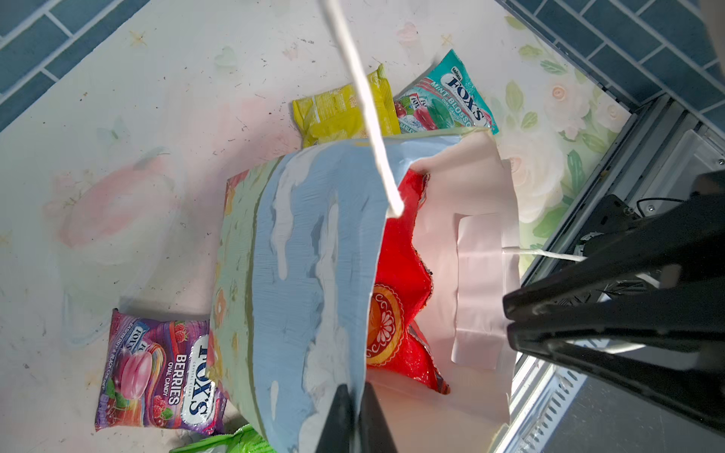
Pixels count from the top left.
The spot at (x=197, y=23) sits 0.406 m from the camera.
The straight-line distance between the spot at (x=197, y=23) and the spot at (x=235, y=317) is 0.467 m.
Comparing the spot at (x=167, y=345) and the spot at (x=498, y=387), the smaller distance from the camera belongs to the spot at (x=498, y=387).
